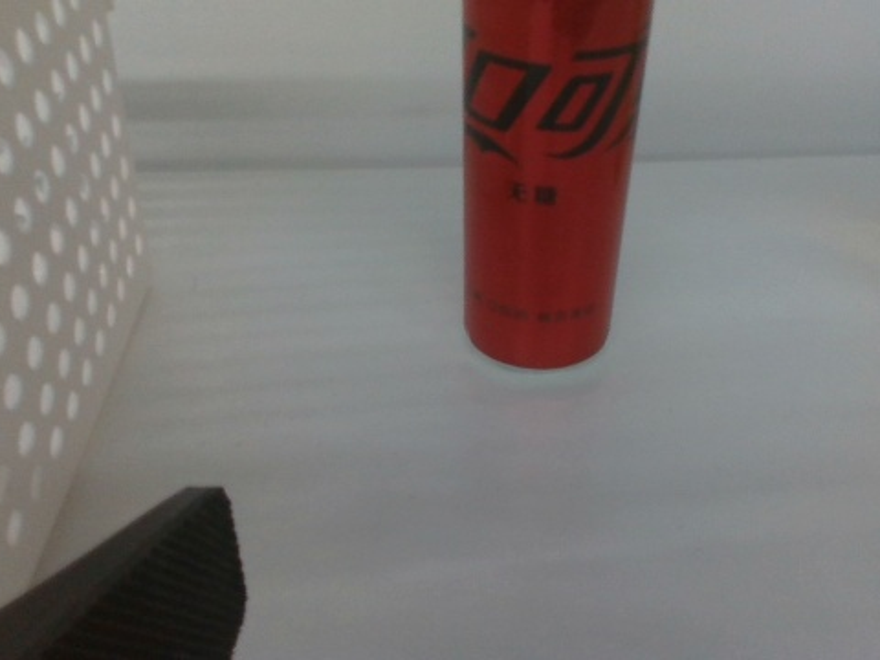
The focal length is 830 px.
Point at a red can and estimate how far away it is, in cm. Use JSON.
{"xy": [554, 65], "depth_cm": 23.2}
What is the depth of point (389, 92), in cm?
45.8
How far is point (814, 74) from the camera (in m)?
0.497
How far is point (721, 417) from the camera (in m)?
0.293
